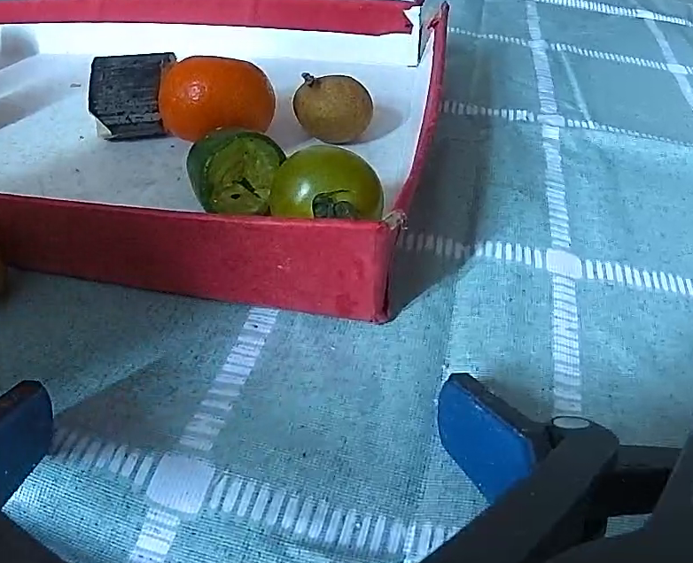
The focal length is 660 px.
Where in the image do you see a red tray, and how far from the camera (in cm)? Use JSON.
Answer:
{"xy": [111, 231], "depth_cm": 17.8}

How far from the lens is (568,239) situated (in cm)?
22.4

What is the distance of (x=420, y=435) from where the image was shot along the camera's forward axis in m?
0.161

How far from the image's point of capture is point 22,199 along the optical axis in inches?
6.87

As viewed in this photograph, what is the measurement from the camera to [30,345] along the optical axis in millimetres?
175

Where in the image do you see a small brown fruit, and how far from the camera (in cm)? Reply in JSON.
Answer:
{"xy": [332, 104], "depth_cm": 24.9}

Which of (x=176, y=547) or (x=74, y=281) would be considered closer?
(x=176, y=547)

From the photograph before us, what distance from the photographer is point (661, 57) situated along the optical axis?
1.210 ft

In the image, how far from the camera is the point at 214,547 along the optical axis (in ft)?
0.444

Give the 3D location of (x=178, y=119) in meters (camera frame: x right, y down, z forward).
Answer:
(-0.063, -0.061, 0.239)

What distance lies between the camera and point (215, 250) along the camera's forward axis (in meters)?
0.177

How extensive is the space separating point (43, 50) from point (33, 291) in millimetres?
216

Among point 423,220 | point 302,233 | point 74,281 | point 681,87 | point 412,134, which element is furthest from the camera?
point 681,87

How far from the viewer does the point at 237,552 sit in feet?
0.442

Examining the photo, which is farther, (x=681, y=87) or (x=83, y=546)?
(x=681, y=87)

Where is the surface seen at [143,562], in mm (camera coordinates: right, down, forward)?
(-42, 63, 132)

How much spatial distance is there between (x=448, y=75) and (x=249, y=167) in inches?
6.24

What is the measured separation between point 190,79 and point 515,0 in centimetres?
29.8

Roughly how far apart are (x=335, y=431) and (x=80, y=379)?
7.0cm
